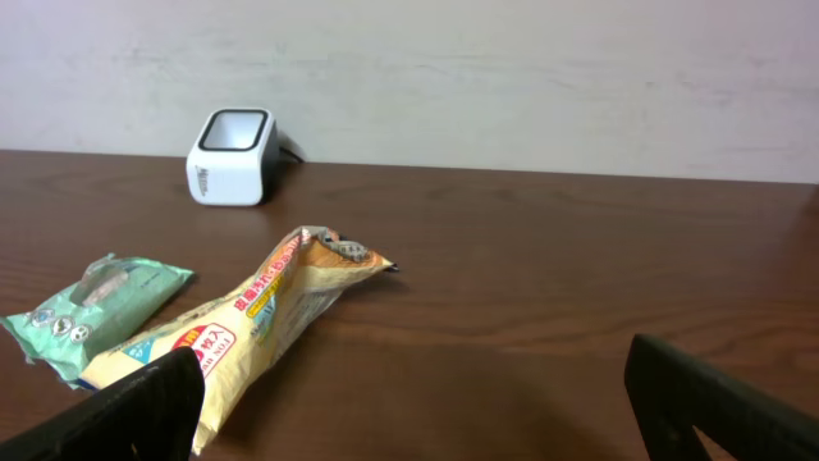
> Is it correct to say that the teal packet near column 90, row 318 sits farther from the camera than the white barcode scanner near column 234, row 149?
no
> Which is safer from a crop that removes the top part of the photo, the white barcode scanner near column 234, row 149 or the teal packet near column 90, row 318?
the teal packet
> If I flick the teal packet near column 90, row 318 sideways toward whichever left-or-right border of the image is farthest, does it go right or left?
right
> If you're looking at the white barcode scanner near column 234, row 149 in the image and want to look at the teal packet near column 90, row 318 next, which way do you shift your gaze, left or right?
left
